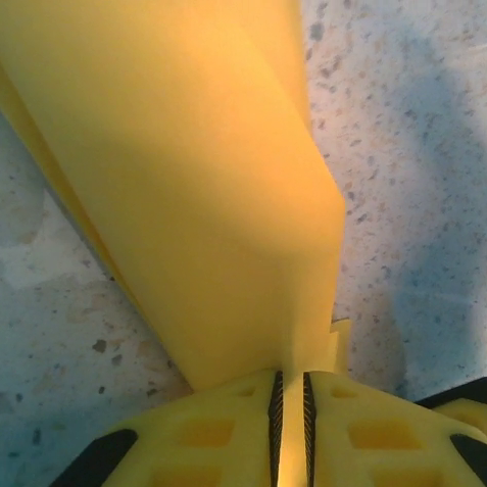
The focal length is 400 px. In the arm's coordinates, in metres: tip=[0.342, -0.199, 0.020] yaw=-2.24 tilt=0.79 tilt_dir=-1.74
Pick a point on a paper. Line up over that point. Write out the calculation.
Paper: at (196, 183)
Spot straight below the gripper: (292, 389)
Offset right in the image ≈ -0.026 m
Offset up in the image ≈ 0.047 m
Image right, in the arm's axes = (cos(yaw), sin(yaw)) = (cos(-2.24), sin(-2.24)) = (-0.620, -0.784)
Image up, in the arm's axes = (-sin(yaw), cos(yaw)) = (0.784, -0.620)
Move = offset right · image right + offset up · image up = -0.026 · (-0.620, -0.784) + 0.047 · (0.784, -0.620) = (0.053, -0.009) m
Target = tip + move = (0.342, -0.199) + (0.053, -0.009) = (0.395, -0.208) m
Distance to move = √(0.053² + (-0.009)²) = 0.054 m
Lined up before the move (within 0.02 m)? 0.054 ≥ 0.02, so no
